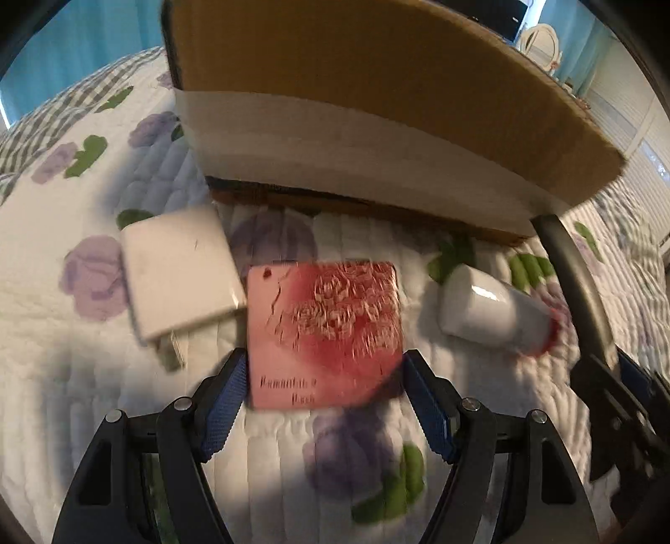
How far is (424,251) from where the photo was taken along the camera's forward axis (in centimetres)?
13.4

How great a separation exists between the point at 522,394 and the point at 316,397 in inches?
4.90

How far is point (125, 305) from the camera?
91mm

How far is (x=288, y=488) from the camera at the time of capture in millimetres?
84

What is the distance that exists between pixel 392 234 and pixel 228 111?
0.100m

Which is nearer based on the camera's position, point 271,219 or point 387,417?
point 387,417

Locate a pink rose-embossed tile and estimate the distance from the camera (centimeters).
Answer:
(325, 331), 10.8 centimeters

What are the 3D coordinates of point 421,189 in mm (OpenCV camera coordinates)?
(42, -42, 101)

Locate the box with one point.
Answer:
(377, 105)

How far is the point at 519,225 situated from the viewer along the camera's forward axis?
0.378 ft

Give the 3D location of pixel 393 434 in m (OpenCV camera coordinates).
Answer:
(0.032, 0.068, 0.101)

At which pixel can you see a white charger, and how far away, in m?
[180, 280], 0.090 m

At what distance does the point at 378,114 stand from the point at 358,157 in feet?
0.072

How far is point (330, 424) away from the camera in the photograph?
0.100 metres

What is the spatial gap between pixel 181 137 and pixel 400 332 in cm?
17.8

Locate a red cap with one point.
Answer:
[552,336]

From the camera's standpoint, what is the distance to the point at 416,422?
104 millimetres

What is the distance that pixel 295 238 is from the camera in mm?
127

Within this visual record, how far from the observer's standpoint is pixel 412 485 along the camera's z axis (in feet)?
0.303

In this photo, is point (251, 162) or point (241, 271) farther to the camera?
point (241, 271)

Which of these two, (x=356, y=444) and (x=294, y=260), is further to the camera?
(x=294, y=260)
